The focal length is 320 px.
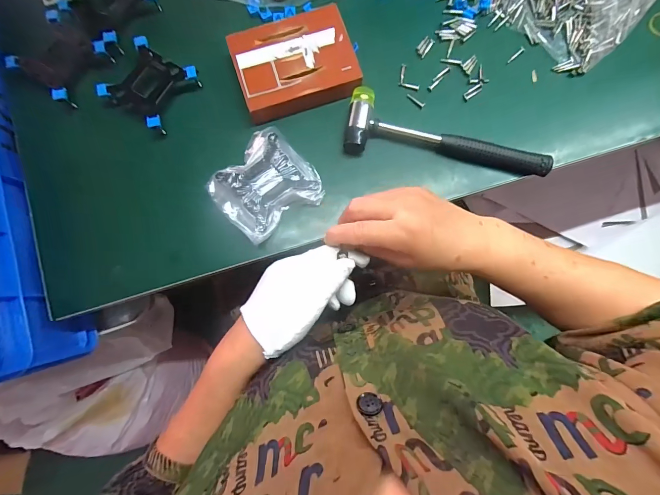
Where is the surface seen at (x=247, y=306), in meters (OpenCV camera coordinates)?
(-0.081, 0.058, 0.312)

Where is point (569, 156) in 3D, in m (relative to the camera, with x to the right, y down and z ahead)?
(0.297, -0.113, 0.395)

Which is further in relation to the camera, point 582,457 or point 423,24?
point 423,24

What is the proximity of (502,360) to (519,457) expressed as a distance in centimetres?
7.2

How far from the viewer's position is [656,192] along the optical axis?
840mm

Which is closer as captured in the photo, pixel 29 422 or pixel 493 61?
pixel 493 61

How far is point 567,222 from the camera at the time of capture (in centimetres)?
91.6

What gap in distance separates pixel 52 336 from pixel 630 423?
1.729 ft

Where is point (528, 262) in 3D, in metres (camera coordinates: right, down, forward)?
(0.187, 0.014, 0.301)

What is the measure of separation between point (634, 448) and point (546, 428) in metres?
0.035

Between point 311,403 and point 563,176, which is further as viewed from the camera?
point 563,176

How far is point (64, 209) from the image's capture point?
0.384 metres

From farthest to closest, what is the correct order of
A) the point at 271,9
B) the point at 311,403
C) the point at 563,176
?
the point at 563,176
the point at 271,9
the point at 311,403

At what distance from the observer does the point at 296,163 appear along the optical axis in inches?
14.83

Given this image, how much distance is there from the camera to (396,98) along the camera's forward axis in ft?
1.290

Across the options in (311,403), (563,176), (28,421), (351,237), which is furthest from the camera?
(563,176)

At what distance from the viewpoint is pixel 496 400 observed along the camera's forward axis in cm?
18.9

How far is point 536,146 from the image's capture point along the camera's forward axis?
0.394 metres

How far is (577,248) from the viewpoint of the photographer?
0.836 metres

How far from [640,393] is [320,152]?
337 millimetres

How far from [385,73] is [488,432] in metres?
0.390

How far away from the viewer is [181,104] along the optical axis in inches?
15.52

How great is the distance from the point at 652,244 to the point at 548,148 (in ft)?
2.535
